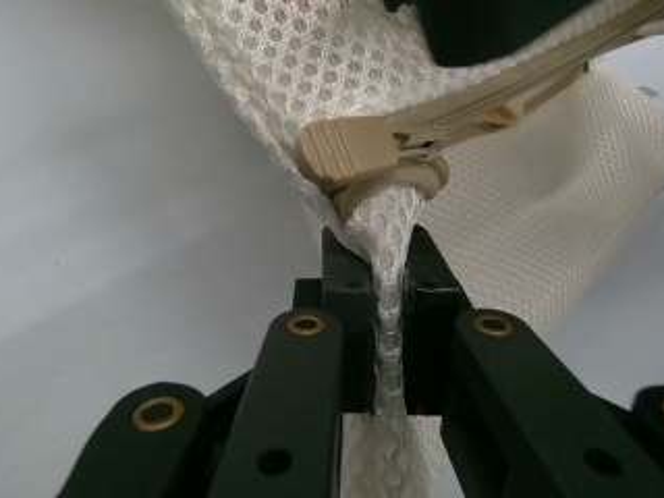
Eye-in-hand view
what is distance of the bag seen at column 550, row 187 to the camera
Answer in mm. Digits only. 214
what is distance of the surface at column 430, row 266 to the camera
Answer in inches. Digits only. 3.5
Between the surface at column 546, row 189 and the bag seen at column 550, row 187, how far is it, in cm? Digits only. 0.3
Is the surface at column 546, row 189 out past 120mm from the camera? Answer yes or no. Yes.
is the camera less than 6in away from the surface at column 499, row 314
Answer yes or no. Yes.
